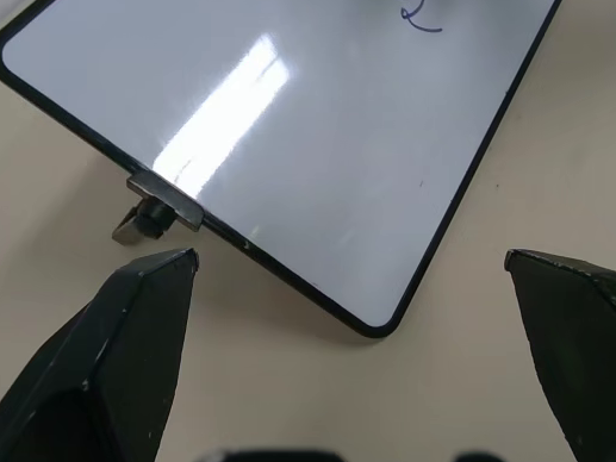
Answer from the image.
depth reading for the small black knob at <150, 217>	18 centimetres
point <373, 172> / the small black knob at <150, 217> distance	10 centimetres
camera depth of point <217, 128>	20 centimetres
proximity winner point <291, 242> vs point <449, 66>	point <291, 242>
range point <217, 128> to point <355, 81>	7 centimetres
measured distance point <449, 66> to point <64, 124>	19 centimetres
